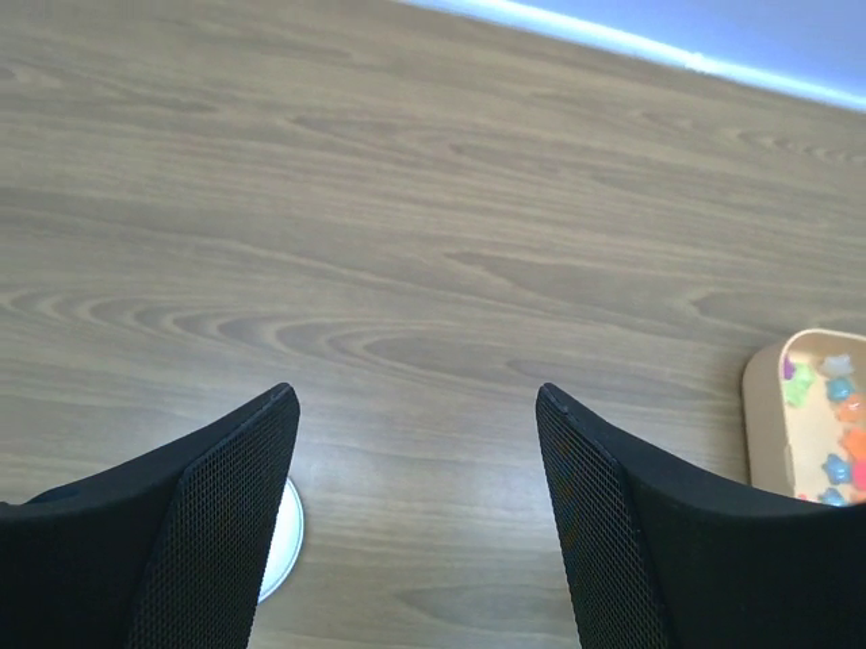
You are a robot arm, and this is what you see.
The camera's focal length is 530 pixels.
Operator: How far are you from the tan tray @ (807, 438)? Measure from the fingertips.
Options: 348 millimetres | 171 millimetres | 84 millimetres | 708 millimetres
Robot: 348 millimetres
